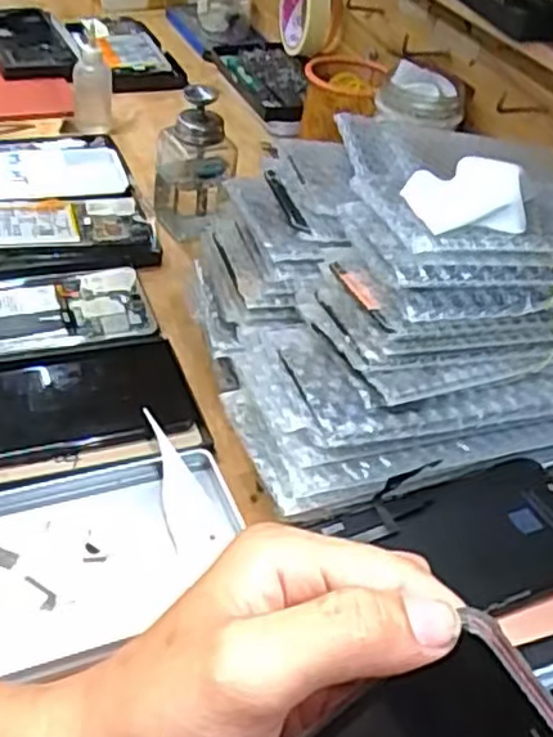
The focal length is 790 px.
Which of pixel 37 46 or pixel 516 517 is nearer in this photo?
pixel 516 517

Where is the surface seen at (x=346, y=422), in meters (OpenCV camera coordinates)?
(0.033, 0.025, 0.380)

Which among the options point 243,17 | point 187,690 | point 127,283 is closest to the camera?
point 187,690

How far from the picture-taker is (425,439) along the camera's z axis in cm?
40.1

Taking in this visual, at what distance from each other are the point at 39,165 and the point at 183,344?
22.8cm

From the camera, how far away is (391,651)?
0.22m

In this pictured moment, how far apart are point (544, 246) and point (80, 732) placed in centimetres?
29.5

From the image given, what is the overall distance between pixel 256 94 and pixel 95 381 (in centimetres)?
46.3

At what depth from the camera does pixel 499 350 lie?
40.6 cm

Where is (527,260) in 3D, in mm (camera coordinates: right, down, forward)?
(123, -54, 388)

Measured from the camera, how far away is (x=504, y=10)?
0.52m

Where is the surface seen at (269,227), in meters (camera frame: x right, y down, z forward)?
(-0.004, -0.084, 0.461)

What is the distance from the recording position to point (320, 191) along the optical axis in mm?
465

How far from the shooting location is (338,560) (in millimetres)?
253

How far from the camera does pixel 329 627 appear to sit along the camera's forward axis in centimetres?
21.6

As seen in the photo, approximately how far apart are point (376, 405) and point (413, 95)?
358 mm

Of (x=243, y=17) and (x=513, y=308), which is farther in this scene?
(x=243, y=17)

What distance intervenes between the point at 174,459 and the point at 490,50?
412mm

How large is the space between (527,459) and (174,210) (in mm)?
365

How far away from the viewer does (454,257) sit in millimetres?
378

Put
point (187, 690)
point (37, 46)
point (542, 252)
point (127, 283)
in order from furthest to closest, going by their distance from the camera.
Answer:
point (37, 46)
point (127, 283)
point (542, 252)
point (187, 690)

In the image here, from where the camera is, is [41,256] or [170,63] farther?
[170,63]

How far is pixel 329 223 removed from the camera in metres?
0.45
